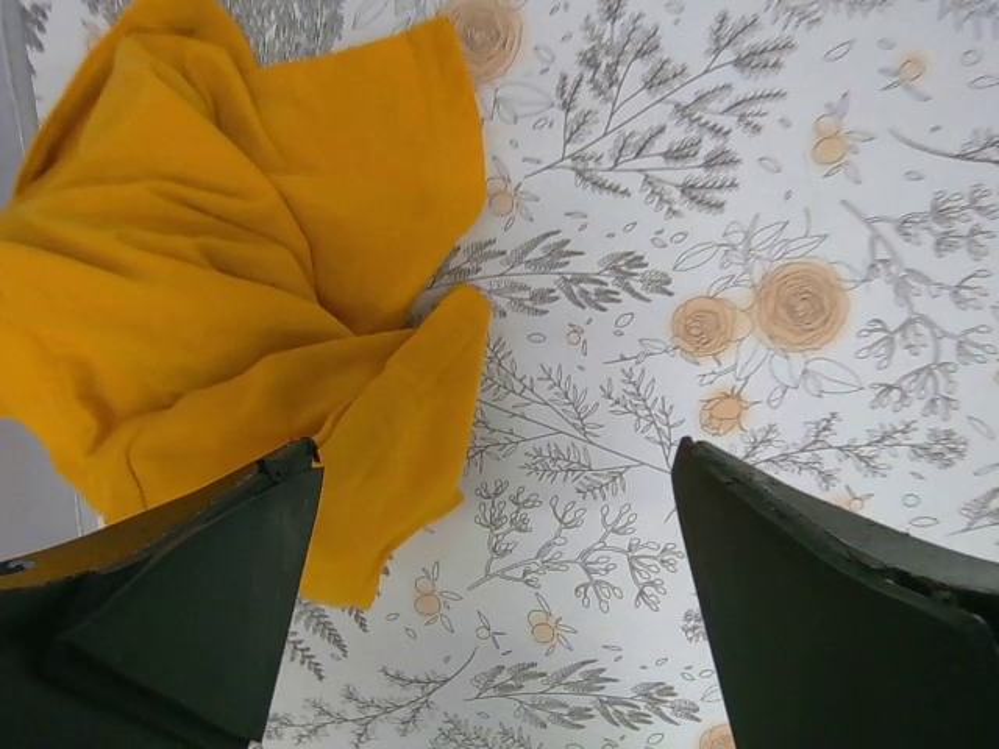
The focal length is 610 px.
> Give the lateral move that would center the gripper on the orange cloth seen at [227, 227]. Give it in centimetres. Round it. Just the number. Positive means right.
-11
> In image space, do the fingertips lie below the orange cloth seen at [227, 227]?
yes
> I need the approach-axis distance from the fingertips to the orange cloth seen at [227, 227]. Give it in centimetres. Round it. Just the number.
12
